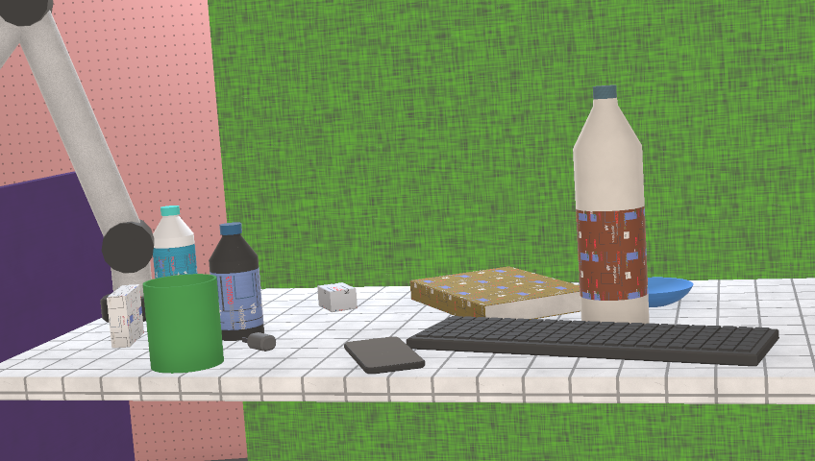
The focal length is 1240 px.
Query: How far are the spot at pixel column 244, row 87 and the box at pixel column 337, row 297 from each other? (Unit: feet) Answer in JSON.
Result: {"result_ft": 2}
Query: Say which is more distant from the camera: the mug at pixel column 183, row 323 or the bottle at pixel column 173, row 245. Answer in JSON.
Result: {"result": "bottle"}
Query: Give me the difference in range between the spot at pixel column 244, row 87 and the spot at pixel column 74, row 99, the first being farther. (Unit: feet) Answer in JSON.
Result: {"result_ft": 2}
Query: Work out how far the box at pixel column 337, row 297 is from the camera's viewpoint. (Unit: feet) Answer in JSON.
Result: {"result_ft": 6}
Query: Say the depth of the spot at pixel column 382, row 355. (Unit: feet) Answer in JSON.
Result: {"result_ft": 5}
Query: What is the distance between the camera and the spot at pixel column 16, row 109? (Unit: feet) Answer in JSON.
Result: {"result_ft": 13}
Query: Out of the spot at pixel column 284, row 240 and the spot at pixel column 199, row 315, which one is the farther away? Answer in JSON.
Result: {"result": "spot at pixel column 284, row 240"}
